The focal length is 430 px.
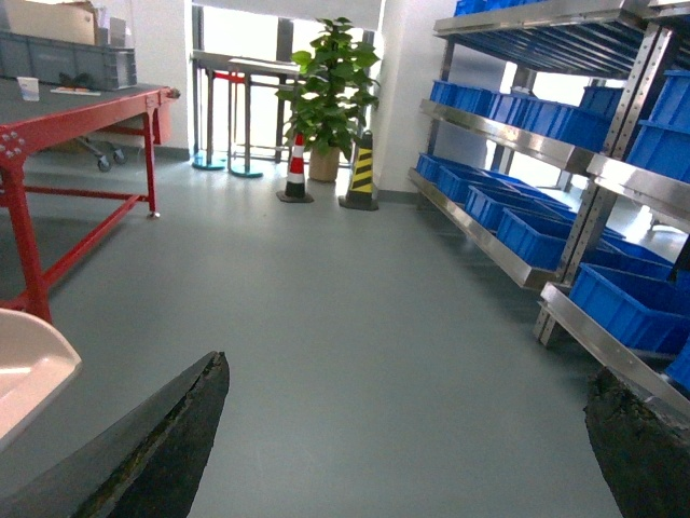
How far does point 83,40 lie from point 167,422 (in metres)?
3.137

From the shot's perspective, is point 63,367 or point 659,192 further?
point 659,192

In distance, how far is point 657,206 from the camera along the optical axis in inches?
53.81

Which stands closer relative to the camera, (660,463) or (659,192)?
(660,463)

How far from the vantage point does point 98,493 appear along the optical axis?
0.199 ft

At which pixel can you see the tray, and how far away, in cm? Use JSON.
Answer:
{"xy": [27, 371], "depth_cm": 25.4}

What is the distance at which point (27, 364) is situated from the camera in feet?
0.845

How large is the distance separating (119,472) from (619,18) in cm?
206.5

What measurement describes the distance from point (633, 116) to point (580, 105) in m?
0.909

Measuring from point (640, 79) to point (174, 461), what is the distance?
204.7 centimetres

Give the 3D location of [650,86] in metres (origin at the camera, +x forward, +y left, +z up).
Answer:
(1.592, -1.099, 0.671)

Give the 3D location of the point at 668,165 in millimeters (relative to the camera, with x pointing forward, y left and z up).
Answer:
(1410, -1034, 336)

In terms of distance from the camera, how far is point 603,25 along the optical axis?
5.951ft

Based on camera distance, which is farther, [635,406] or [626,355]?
[626,355]

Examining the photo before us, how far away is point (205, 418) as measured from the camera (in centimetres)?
9.4

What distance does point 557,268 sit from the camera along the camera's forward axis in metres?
2.034

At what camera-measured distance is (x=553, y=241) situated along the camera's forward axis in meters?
2.059

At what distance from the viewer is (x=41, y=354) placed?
25.9 centimetres
